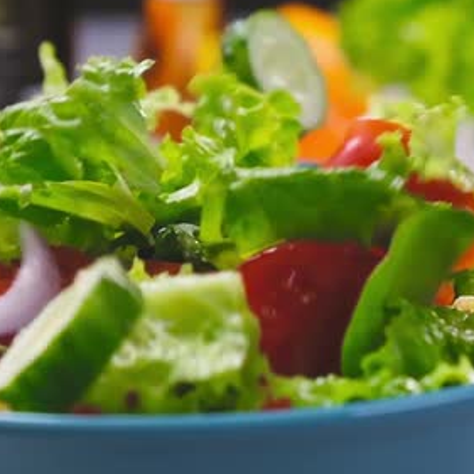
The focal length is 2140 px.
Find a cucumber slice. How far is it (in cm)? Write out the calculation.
Pixel: (68, 341)
Endpoints: (10, 403), (127, 277)
Size in pixels = √((127 - 10)² + (403 - 277)²) = 172 px
Real size ≈ 3.6 cm
Depth = focal length · real size / size in pixels = 2140 · 3.6 / 172 = 44.8 cm
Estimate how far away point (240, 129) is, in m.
0.551
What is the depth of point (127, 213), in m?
0.512
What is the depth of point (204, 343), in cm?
45.4
